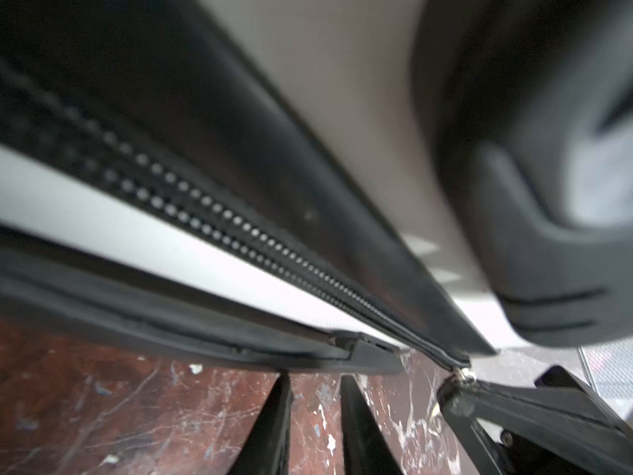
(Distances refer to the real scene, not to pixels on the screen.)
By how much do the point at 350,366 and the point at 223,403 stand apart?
8.0 centimetres

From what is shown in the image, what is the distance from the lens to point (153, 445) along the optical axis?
0.114 meters

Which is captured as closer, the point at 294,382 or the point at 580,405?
the point at 580,405

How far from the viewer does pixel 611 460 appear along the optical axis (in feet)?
0.355

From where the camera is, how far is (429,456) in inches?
12.95

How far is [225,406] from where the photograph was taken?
14.4cm

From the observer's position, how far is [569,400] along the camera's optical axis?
13.4 centimetres

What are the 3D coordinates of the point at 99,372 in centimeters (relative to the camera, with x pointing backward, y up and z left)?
(-10.7, -5.1, 8.7)

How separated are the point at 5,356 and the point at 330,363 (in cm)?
11.0

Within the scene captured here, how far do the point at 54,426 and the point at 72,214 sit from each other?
9.9 centimetres

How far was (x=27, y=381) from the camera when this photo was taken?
0.092m

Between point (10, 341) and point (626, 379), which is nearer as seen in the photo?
point (10, 341)

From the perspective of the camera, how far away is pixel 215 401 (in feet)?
0.459

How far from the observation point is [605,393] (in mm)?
488

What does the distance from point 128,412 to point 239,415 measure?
0.187ft

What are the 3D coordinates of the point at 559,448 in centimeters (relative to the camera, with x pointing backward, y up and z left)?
(-11.5, -8.5, -10.5)

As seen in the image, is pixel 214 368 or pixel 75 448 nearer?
pixel 75 448
